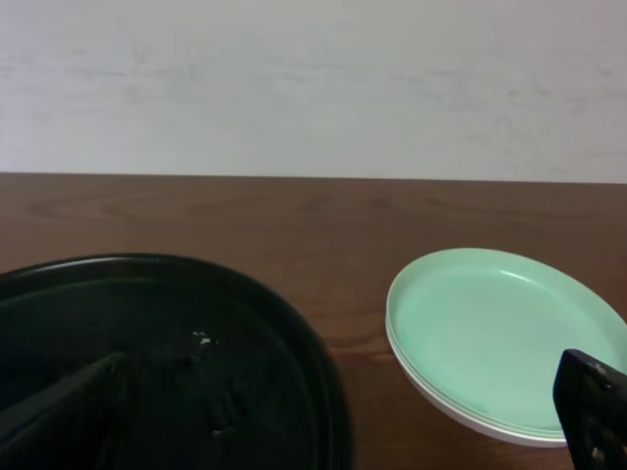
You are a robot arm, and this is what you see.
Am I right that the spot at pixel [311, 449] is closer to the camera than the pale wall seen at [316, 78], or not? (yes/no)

Yes.

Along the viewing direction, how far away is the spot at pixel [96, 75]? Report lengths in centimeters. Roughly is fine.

54 cm.

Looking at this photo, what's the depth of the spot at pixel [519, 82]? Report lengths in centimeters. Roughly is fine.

54 cm.

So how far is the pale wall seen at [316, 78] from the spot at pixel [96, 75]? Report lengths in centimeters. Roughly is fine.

27 cm.

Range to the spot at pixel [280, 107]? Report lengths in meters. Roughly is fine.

0.56 m.

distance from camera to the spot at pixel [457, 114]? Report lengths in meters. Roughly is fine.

0.56 m.

